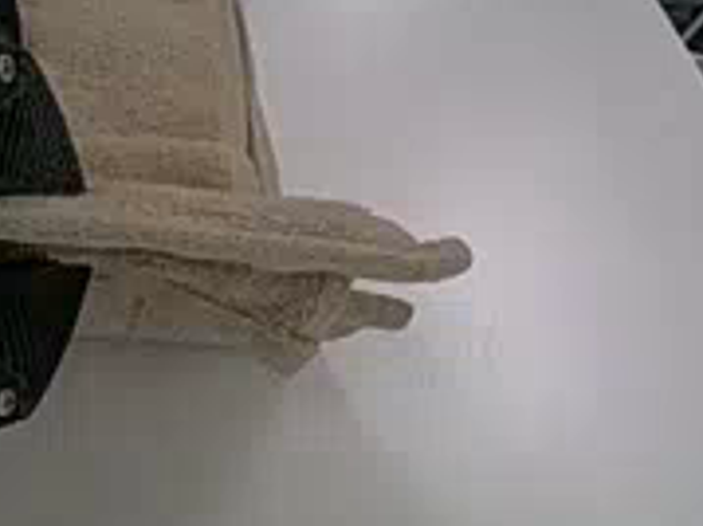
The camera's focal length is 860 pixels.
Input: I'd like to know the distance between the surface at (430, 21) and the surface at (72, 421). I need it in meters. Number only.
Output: 0.299
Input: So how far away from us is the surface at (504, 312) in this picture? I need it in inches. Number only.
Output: 13.5
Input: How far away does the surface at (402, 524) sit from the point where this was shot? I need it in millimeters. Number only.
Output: 274
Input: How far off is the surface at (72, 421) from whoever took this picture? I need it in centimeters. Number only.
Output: 25.9
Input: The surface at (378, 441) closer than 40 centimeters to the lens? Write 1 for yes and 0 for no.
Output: 1
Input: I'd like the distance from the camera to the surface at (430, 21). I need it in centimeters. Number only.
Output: 46.1
